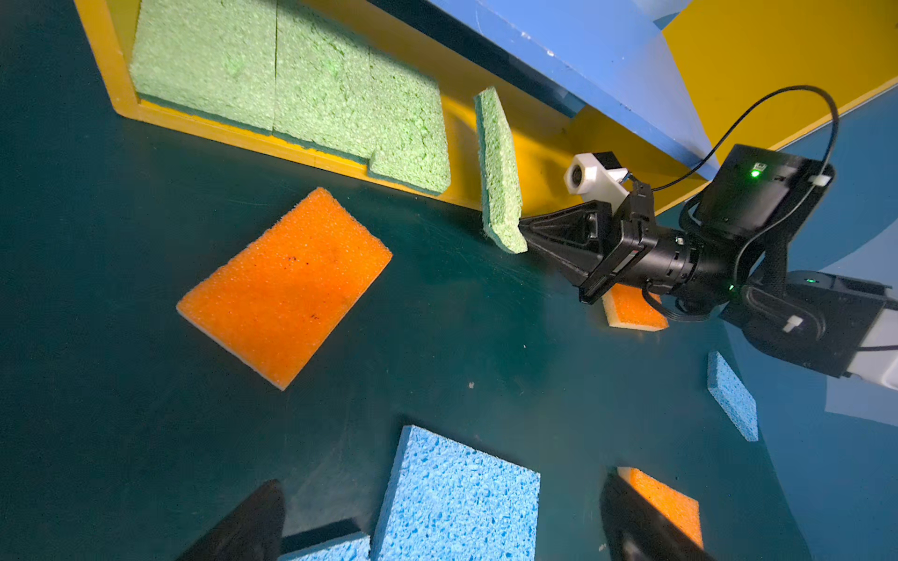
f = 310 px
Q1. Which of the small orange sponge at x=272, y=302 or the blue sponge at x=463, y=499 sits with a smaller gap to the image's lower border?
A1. the blue sponge

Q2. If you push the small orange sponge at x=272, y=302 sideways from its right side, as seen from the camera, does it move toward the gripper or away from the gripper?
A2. away from the gripper

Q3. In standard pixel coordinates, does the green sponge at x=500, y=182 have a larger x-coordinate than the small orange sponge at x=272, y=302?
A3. yes

